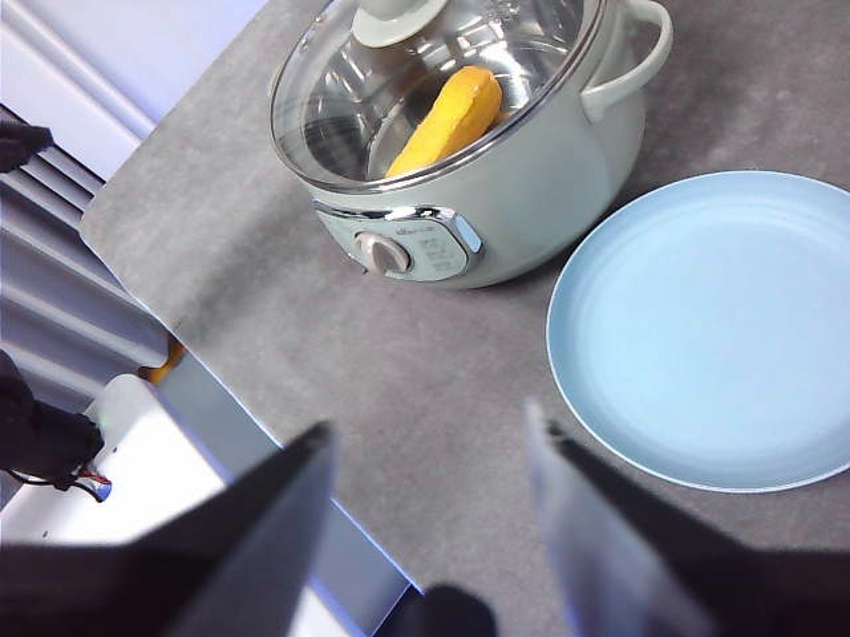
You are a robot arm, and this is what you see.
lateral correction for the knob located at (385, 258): left 3.2 cm
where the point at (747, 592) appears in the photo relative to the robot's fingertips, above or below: below
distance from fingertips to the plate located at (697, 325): 27.8 cm
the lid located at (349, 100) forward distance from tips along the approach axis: 39.2 cm
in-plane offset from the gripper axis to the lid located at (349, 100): left 6.7 cm; up 6.0 cm
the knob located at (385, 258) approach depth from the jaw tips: 26.4 cm
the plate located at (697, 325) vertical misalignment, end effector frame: down 6.4 cm
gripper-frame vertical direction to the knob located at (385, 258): down
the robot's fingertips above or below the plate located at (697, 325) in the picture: below
